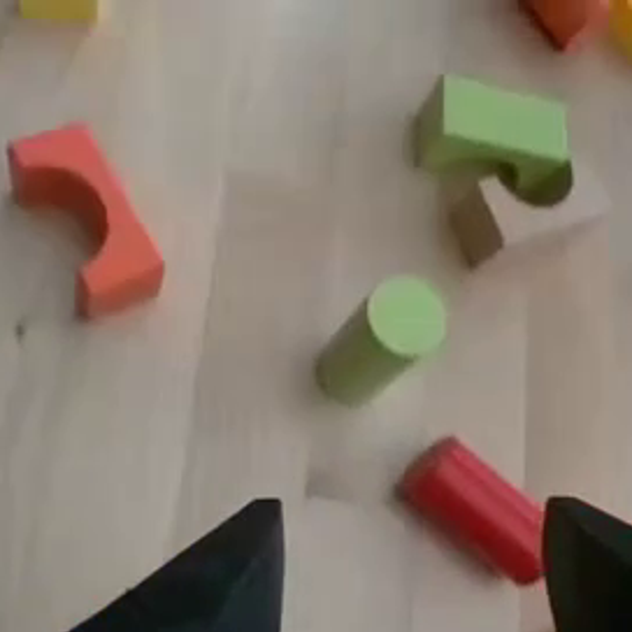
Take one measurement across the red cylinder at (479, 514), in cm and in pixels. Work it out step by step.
Real size ≈ 3.2 cm
Opposite edges: (456, 544), (507, 481)
Size in the image = sqrt((507 - 456)^2 + (544 - 481)^2) = 81 px
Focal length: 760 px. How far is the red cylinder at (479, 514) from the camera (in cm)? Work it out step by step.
Distance = focal length * real size / size in the image = 760 * 3.2 / 81 = 30.0 cm
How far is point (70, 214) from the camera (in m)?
0.28
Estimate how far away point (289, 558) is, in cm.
28.2
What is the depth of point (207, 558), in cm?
8.4
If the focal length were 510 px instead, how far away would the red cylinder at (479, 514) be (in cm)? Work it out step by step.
Distance = focal length * real size / size in the image = 510 * 3.2 / 81 = 20.1 cm
